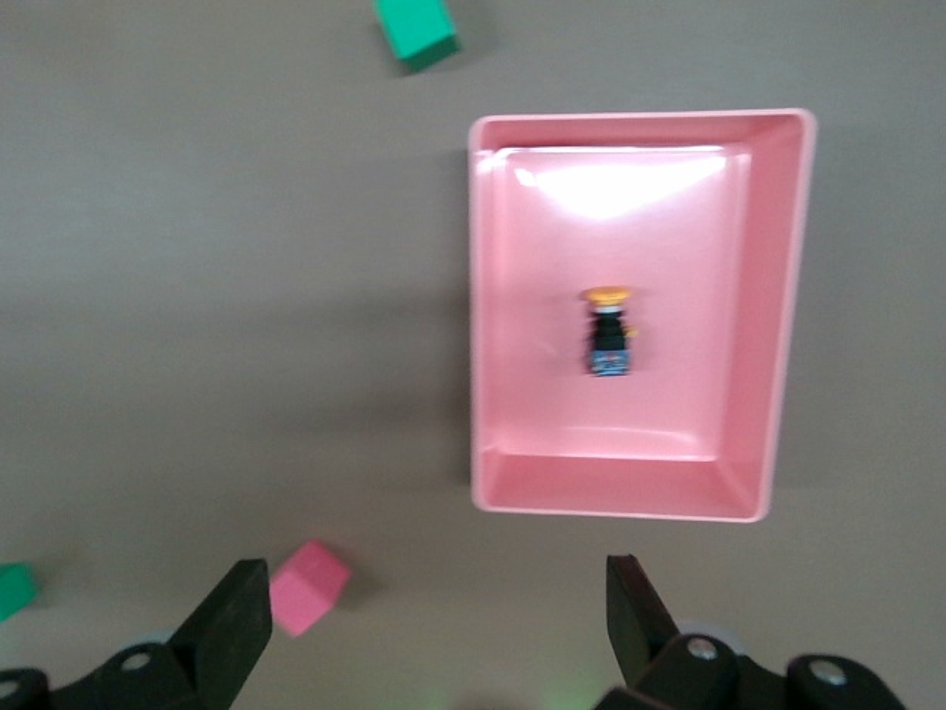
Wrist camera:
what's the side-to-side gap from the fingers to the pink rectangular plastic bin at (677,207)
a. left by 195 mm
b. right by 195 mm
b

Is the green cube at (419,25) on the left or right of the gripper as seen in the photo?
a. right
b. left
b

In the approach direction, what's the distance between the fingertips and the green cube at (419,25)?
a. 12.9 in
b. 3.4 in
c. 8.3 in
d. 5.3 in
a

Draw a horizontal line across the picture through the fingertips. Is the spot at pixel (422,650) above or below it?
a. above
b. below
b

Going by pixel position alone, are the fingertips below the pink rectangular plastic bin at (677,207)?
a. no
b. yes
b

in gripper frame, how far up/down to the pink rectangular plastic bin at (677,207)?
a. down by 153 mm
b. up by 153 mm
b

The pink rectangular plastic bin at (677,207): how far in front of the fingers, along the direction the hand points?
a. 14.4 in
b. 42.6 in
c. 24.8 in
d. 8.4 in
a

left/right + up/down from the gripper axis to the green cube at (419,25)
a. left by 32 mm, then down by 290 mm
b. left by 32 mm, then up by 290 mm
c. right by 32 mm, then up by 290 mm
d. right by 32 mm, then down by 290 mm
b

